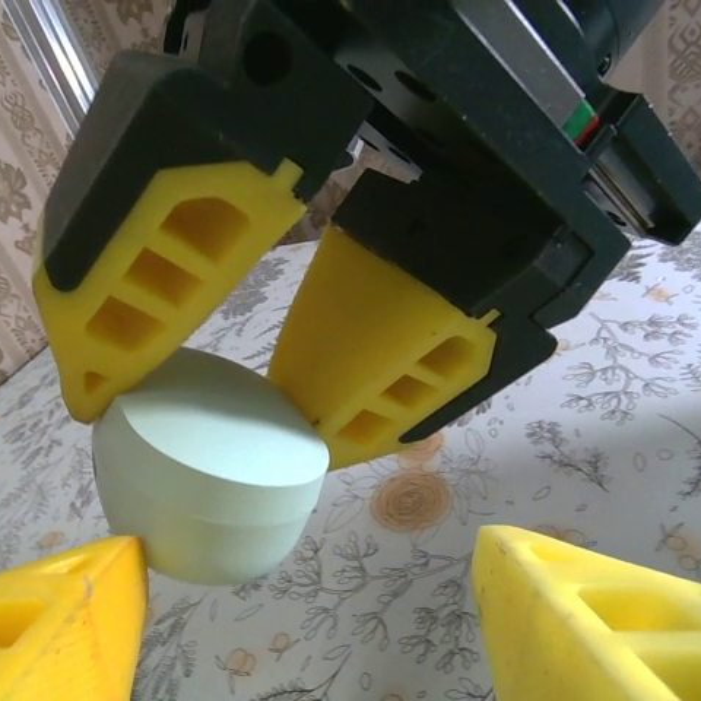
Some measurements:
Before I do anything, I need to know how wide the charging case is. (in centimetres) A rough figure will do. Answer in JSON.
=> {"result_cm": 4}
Can you tell how far the charging case is from the camera, in centimetres? A rough figure will do. Answer in JSON.
=> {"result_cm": 9}
